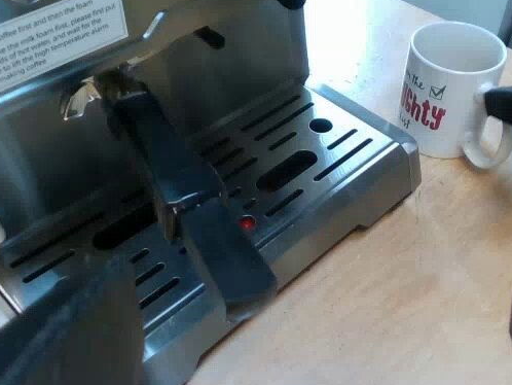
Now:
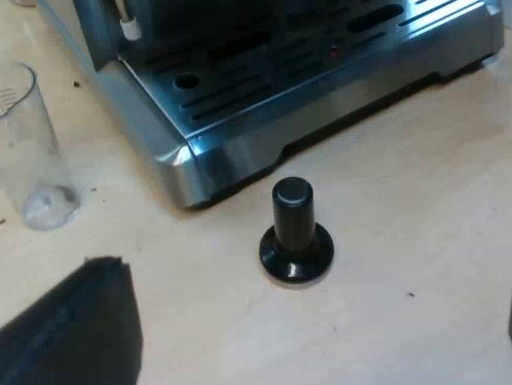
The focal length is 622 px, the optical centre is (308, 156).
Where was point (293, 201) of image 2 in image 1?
out of view
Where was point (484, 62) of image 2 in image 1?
[403, 200]
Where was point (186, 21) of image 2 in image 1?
[63, 201]
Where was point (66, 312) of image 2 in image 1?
on the gripper
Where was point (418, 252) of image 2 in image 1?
out of view
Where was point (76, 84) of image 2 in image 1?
out of view
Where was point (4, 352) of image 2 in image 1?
on the gripper
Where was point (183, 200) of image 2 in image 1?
out of view
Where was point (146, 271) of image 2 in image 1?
out of view
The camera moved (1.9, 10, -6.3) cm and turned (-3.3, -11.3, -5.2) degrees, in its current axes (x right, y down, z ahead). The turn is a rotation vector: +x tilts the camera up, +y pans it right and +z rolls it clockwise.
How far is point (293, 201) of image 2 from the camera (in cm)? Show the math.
Same point in image 1: out of view, so can't triangulate
Estimated depth ≈ 36.1 cm
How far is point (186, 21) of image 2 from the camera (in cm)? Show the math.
Same point in image 1: (63, 201)
Lens distortion: small
With the camera's turn undone = (63, 201) rotated by (3.3, 11.3, 5.2) degrees = (195, 148)
Disparity in y = 148 - 21 = 127 px
Pixels from centre = 148 - 156 = -8 px
Depth = (focal length × move down - pixels from centre × move ahead) / disparity = (622 × 10 - (-8) × (-6.3)) / 127 = (6220 - 50.4) / 127 = 6169.6 / 127 = 48.6 cm
